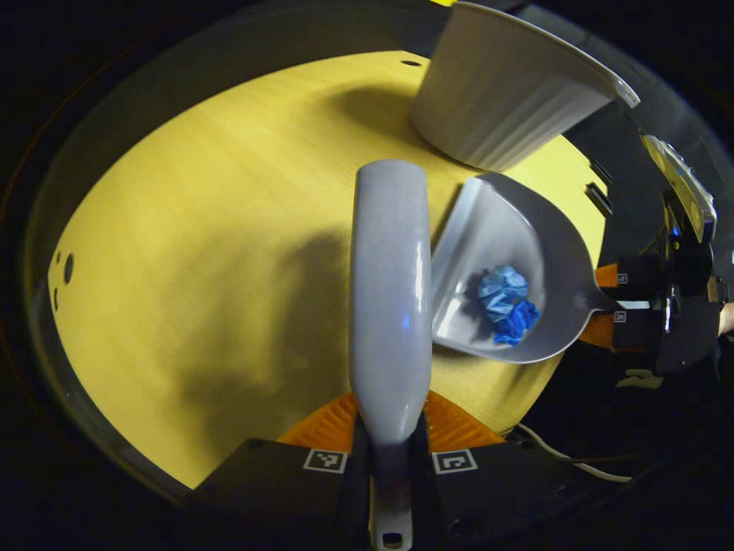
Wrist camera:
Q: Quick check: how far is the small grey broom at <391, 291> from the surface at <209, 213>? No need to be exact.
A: ~23 centimetres
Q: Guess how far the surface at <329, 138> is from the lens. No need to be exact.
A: ~25 centimetres
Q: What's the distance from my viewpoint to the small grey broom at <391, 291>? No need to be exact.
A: ~10 centimetres
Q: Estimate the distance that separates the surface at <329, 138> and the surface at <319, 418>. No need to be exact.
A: ~31 centimetres
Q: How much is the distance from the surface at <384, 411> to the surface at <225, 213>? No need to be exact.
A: ~25 centimetres
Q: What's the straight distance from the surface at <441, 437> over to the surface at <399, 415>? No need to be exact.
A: ~2 centimetres
